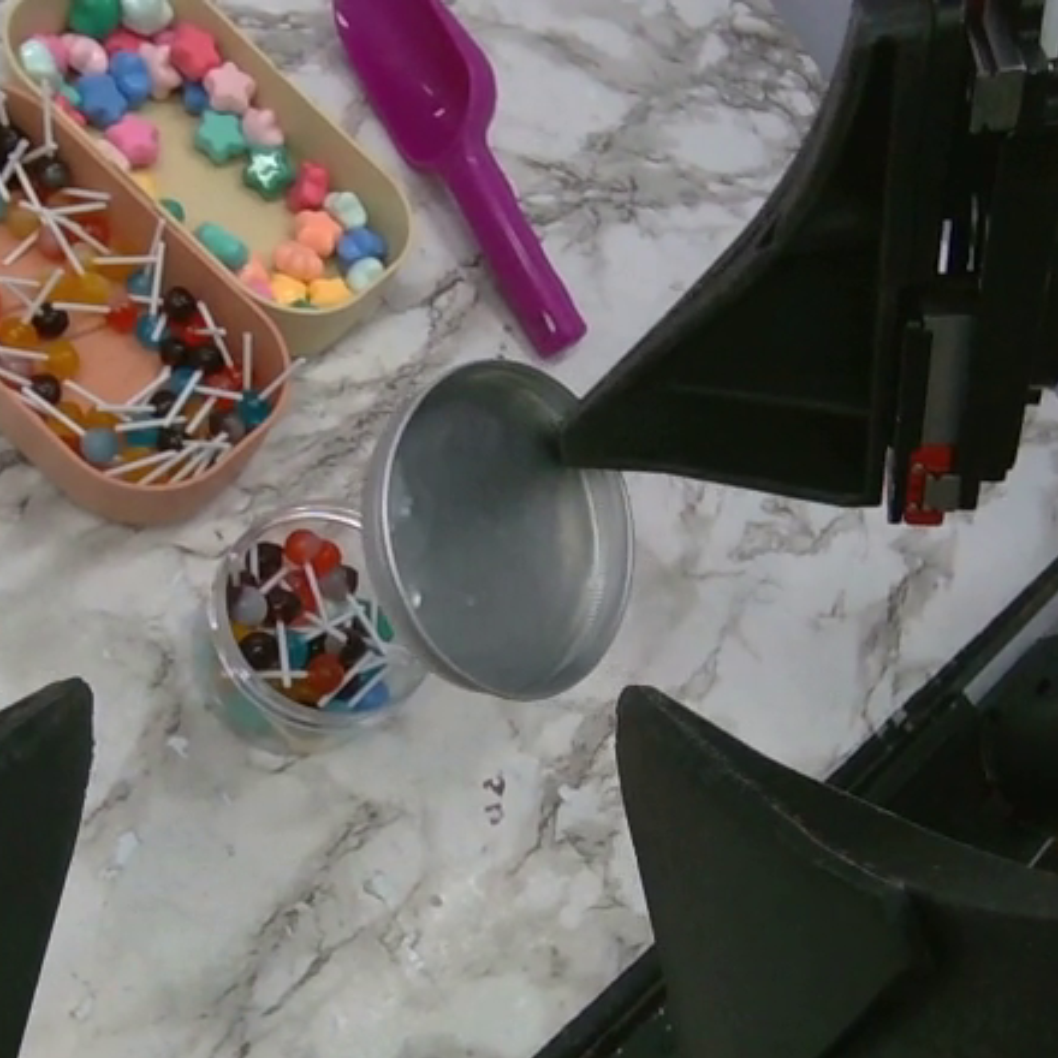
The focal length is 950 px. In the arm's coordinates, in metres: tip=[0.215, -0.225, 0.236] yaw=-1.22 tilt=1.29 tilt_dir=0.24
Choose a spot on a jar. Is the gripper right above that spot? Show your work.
Jar: at (277, 727)
Where the gripper would land: (165, 861)
Offset right in the picture ~ 0.032 m
Offset up in the picture ~ 0.046 m
Picture right, in the arm's axes = (cos(yaw), sin(yaw)) = (cos(-1.22), sin(-1.22)) = (0.344, -0.939)
Picture up, in the arm's axes = (-sin(yaw), cos(yaw)) = (0.939, 0.344)
Move = offset right * picture right + offset up * picture up = 0.032 * (0.344, -0.939) + 0.046 * (0.939, 0.344) = (0.054, -0.014) m
New position = tip + move = (0.215, -0.225) + (0.054, -0.014) = (0.269, -0.239) m
Length of the move = sqrt(0.054**2 + (-0.014)**2) = 0.056 m
Lined up (within 0.02 m)? 0.056 >= 0.02, so no
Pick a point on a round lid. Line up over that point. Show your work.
Round lid: at (496, 542)
Where the gripper would land: (165, 861)
Offset right in the picture ~ 0.057 m
Offset up in the picture ~ 0.064 m
Picture right, in the arm's axes = (cos(yaw), sin(yaw)) = (cos(-1.22), sin(-1.22)) = (0.344, -0.939)
Picture up, in the arm's axes = (-sin(yaw), cos(yaw)) = (0.939, 0.344)
Move = offset right * picture right + offset up * picture up = 0.057 * (0.344, -0.939) + 0.064 * (0.939, 0.344) = (0.080, -0.032) m
New position = tip + move = (0.215, -0.225) + (0.080, -0.032) = (0.295, -0.257) m
Length of the move = sqrt(0.080**2 + (-0.032)**2) = 0.086 m
Lined up already (within 0.02 m)? 0.086 >= 0.02, so no
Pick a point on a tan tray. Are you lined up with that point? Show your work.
Tan tray: at (212, 193)
Where the gripper would land: (165, 861)
Offset right in the picture ~ -0.008 m, after correcting for the viewing angle (in raw pixels, the point is right of the landing spot)
Offset up in the picture ~ 0.298 m
Picture right, in the arm's axes = (cos(yaw), sin(yaw)) = (cos(-1.22), sin(-1.22)) = (0.344, -0.939)
Picture up, in the arm's axes = (-sin(yaw), cos(yaw)) = (0.939, 0.344)
Move = offset right * picture right + offset up * picture up = -0.008 * (0.344, -0.939) + 0.298 * (0.939, 0.344) = (0.277, 0.110) m
New position = tip + move = (0.215, -0.225) + (0.277, 0.110) = (0.492, -0.115) m
Length of the move = sqrt(0.277**2 + 0.110**2) = 0.298 m
Lined up (within 0.02 m)? 0.298 >= 0.02, so no
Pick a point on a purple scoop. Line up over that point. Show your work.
Purple scoop: at (426, 78)
Where the gripper would land: (165, 861)
Offset right in the picture ~ 0.088 m
Offset up in the picture ~ 0.380 m
Picture right, in the arm's axes = (cos(yaw), sin(yaw)) = (cos(-1.22), sin(-1.22)) = (0.344, -0.939)
Picture up, in the arm's axes = (-sin(yaw), cos(yaw)) = (0.939, 0.344)
Move = offset right * picture right + offset up * picture up = 0.088 * (0.344, -0.939) + 0.380 * (0.939, 0.344) = (0.387, 0.048) m
New position = tip + move = (0.215, -0.225) + (0.387, 0.048) = (0.602, -0.177) m
Length of the move = sqrt(0.387**2 + 0.048**2) = 0.390 m
Lined up already (within 0.02 m)? 0.390 >= 0.02, so no
